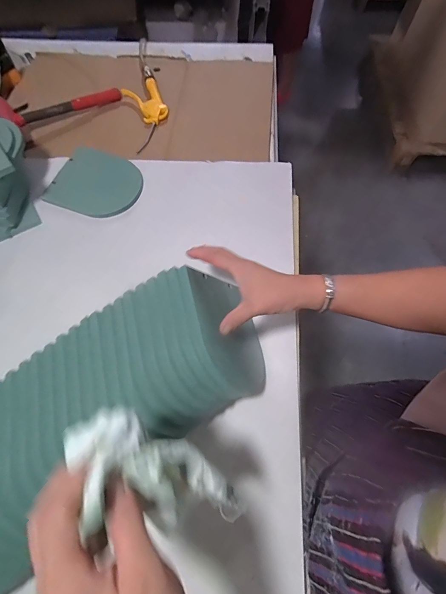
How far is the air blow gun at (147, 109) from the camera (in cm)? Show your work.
Edges: (146, 65), (137, 154)
Real size ≈ 20.8 cm
Size in the image = √((146 − 137)² + (154 − 65)²) = 89 px
Focal length ≈ 320 px
Depth = focal length × real size ÷ size in the image = 320 × 20.8 ÷ 89 = 74.8 cm
